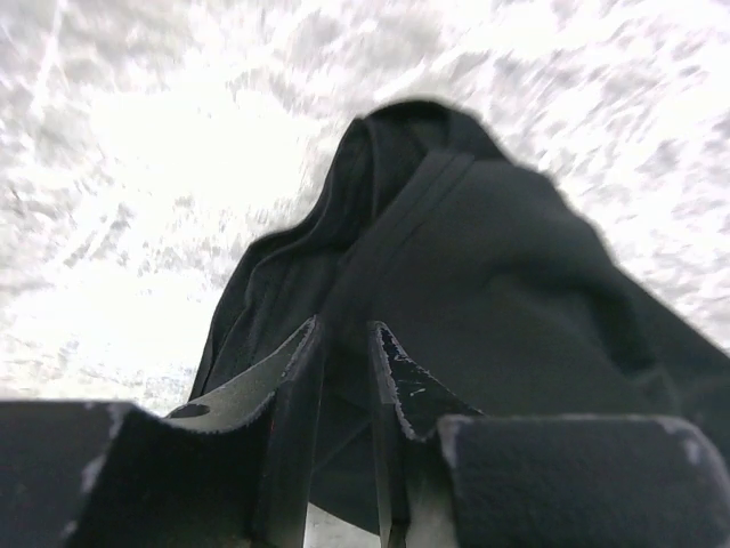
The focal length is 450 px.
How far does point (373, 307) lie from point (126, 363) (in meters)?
0.10

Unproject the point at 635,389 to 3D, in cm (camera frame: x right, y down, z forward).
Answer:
(12.9, 5.3, 20.9)

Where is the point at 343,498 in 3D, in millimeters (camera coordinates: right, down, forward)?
(-9, 98, 197)

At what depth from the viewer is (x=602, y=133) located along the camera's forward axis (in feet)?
0.69

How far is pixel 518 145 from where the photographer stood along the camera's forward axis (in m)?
0.20

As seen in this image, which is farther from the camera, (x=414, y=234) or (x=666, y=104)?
(x=666, y=104)

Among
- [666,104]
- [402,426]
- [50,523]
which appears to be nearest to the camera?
[50,523]

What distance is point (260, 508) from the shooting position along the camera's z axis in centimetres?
7.5

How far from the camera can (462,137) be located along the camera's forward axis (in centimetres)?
18.8

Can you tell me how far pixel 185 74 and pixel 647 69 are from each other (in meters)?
0.21

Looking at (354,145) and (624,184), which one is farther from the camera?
(624,184)

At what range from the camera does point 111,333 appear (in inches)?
7.06

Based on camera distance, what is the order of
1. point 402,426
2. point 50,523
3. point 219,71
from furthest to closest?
1. point 219,71
2. point 402,426
3. point 50,523

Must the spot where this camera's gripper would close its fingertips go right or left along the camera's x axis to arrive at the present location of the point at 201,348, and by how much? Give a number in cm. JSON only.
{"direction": "left", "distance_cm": 6.2}

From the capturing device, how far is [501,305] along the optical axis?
192 mm

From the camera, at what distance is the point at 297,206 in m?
0.19

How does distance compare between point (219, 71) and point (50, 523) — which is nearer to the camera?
point (50, 523)

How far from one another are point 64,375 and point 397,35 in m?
0.20

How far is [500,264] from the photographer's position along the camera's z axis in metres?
0.19

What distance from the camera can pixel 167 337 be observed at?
0.603 ft

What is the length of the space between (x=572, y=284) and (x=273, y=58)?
0.522ft

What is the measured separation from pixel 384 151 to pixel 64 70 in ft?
0.41

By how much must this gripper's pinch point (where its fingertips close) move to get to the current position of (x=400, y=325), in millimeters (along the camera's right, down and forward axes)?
(22, 3, 37)

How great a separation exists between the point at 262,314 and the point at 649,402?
0.19 m

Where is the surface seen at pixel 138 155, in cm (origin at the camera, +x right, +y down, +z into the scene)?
(-8.8, -4.7, 17.4)

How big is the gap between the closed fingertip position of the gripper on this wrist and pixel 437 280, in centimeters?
5.3

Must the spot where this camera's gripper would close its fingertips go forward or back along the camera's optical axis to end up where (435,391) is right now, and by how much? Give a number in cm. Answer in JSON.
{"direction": "back", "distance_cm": 6.1}
